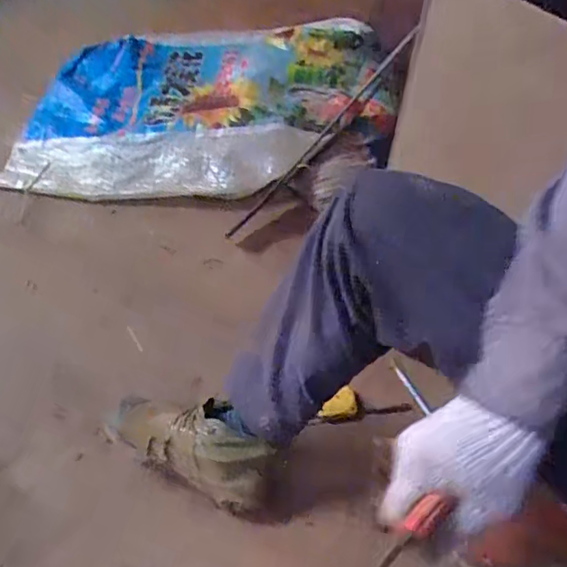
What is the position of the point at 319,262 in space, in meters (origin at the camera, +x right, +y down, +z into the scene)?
(0.035, -0.021, 0.521)

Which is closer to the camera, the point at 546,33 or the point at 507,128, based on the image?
the point at 546,33

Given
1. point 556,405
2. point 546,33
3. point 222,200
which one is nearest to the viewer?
point 556,405

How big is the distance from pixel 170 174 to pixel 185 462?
1.986 feet

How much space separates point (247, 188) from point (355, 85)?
1.339ft

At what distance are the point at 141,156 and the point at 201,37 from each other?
0.462 metres

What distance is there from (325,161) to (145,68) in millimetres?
556

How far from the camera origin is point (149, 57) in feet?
4.307

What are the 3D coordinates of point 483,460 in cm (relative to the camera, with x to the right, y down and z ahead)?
(13.7, 12.1, 36.2)

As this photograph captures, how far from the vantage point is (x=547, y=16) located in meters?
0.550

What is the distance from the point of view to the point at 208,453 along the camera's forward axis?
0.689m

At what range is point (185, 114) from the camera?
1149 millimetres

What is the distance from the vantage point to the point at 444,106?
80.3 centimetres

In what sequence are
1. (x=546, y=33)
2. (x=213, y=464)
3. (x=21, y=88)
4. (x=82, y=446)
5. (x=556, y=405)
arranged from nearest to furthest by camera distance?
(x=556, y=405)
(x=546, y=33)
(x=213, y=464)
(x=82, y=446)
(x=21, y=88)

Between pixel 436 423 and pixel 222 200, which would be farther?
pixel 222 200

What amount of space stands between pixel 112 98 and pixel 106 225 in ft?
1.161

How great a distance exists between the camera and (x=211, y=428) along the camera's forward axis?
2.240ft

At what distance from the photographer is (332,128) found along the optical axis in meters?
1.160

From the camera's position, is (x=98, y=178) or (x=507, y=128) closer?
(x=507, y=128)

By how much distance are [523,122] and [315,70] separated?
1.911ft

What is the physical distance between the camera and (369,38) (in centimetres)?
129.7

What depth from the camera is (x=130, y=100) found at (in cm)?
124.2

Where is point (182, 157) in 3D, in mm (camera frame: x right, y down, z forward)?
(-211, -262, 1106)
